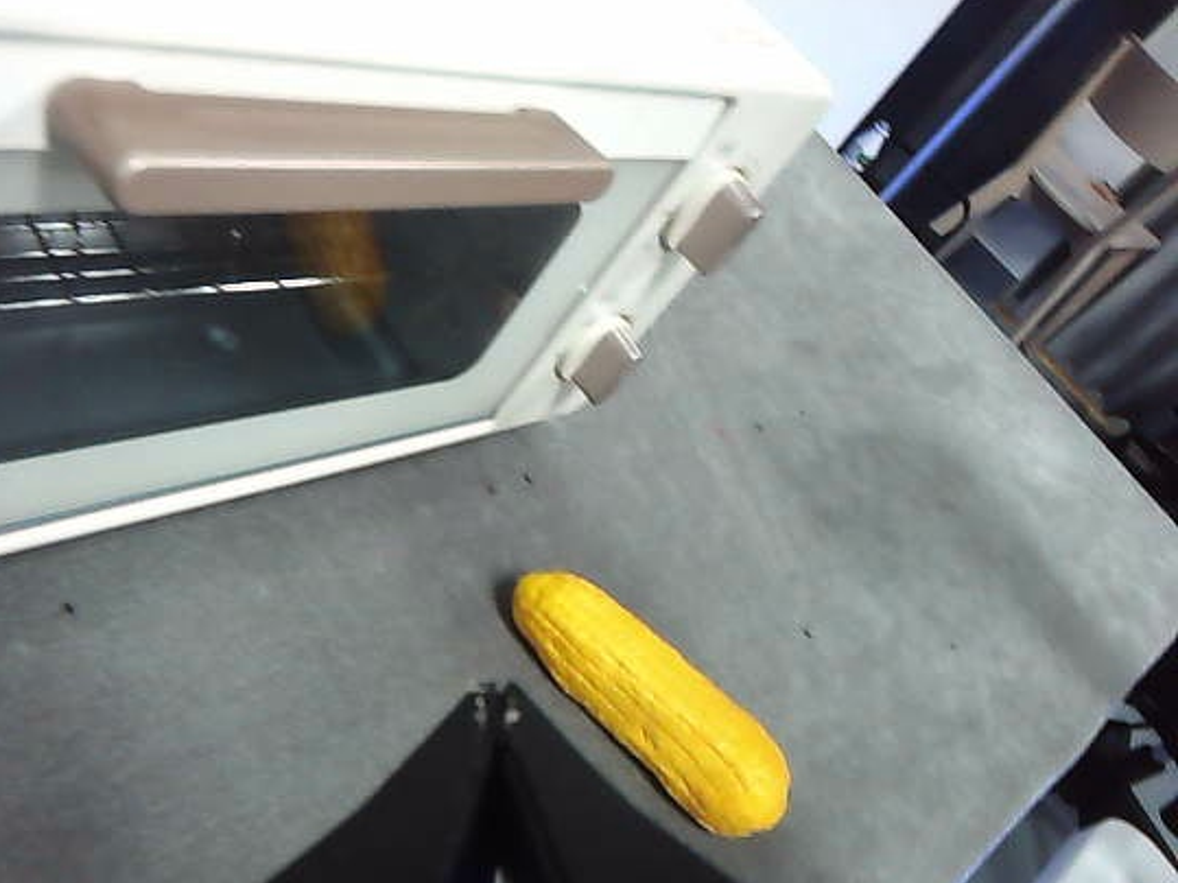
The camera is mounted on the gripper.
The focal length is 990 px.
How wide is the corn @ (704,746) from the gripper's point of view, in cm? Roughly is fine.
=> Something like 4cm.
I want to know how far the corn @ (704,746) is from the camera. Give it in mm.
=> Around 366mm.
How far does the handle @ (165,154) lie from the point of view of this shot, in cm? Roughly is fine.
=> I'd say 17cm.
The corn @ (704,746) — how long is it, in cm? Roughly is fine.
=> It measures roughly 13cm.
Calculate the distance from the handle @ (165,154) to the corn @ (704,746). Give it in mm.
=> Straight line: 280mm.
